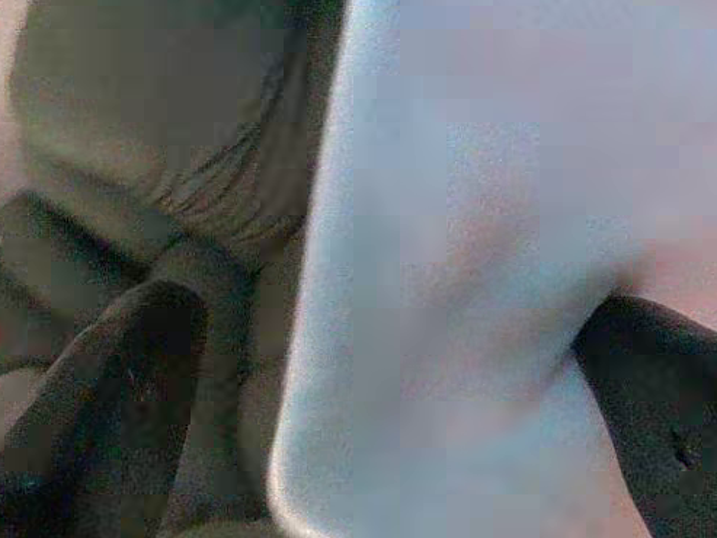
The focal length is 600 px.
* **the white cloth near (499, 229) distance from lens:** 83 mm
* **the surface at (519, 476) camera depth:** 102 mm
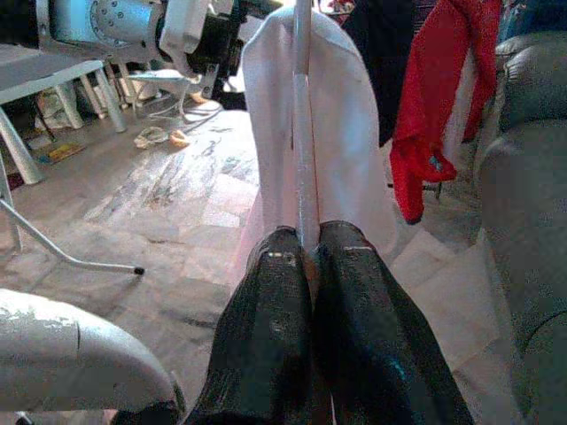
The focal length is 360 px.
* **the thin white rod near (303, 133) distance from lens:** 112 mm
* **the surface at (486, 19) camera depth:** 739 mm
